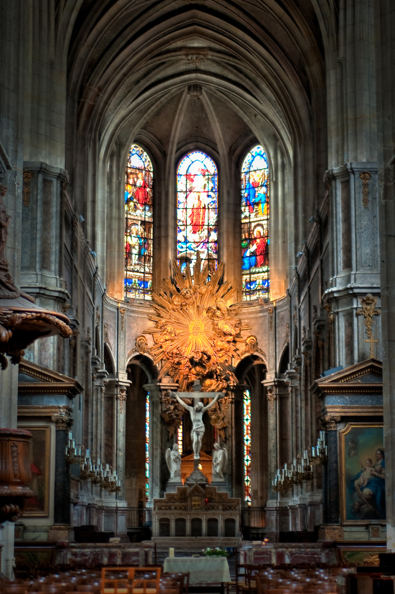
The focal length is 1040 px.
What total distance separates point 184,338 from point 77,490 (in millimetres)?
10980

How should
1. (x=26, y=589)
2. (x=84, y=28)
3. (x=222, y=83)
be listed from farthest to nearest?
(x=222, y=83) > (x=84, y=28) > (x=26, y=589)

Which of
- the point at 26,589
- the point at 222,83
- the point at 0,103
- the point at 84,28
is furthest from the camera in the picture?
the point at 222,83

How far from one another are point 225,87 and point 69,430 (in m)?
20.0

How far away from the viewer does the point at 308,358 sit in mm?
29844

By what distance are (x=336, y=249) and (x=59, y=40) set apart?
30.7 ft

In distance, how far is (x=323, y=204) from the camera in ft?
89.5

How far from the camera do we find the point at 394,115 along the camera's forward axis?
17.6 m

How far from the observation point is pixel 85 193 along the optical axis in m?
32.8

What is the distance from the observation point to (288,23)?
31297 mm

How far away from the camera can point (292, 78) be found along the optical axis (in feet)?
108

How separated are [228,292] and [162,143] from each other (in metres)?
7.12

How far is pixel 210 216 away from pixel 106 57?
970 cm

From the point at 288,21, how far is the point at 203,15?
4.26 meters

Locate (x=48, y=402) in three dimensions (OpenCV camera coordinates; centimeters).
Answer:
(-303, 215, 2120)

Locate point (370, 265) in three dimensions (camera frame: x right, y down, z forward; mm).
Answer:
(3944, -722, 23766)

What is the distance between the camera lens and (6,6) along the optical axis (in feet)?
64.4

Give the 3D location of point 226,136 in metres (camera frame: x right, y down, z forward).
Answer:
(1.15, -6.34, 41.12)

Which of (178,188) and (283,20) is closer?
(283,20)

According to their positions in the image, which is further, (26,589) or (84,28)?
(84,28)

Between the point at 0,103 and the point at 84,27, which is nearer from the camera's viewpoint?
the point at 0,103

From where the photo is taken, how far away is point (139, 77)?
36531 mm

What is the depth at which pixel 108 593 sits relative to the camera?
11.5 metres
